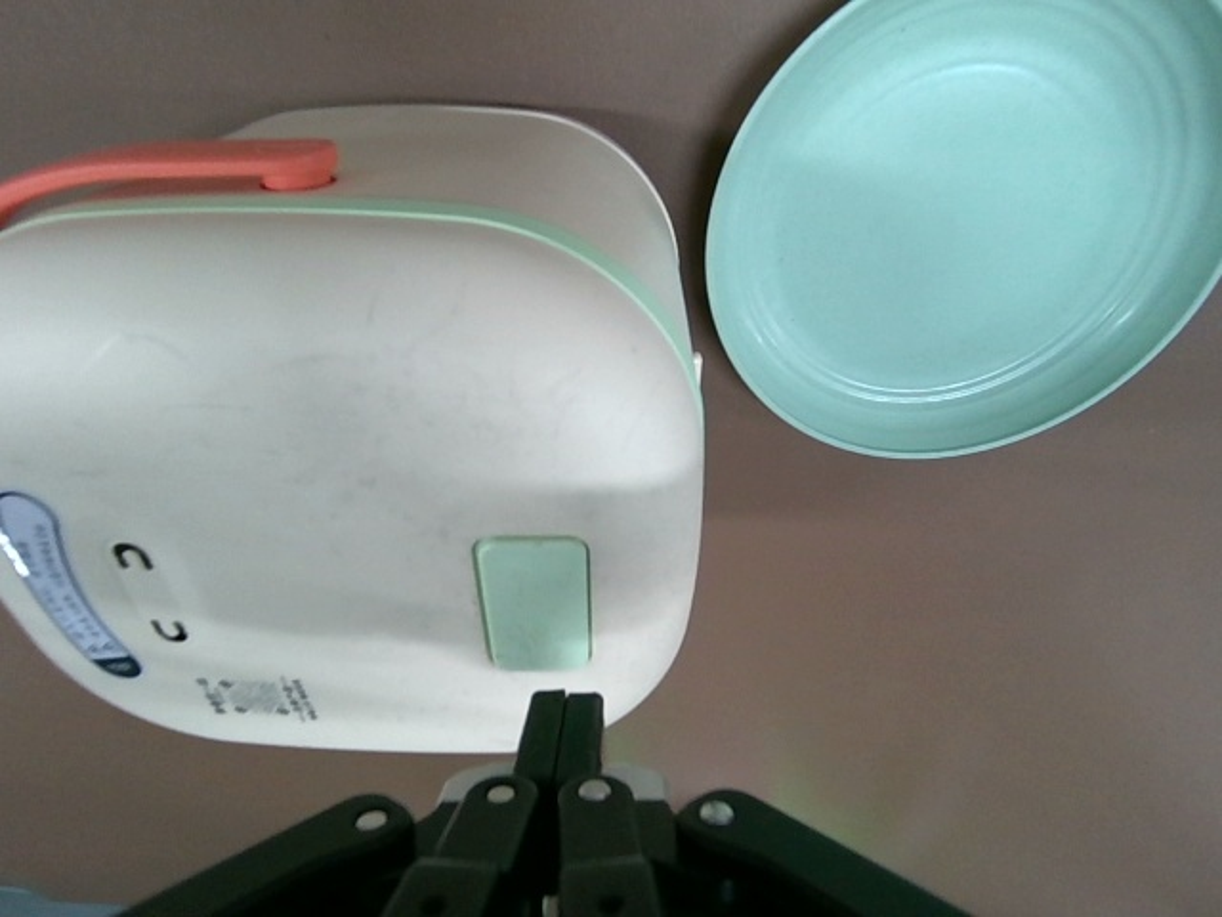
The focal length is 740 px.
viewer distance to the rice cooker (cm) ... 15
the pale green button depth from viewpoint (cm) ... 17
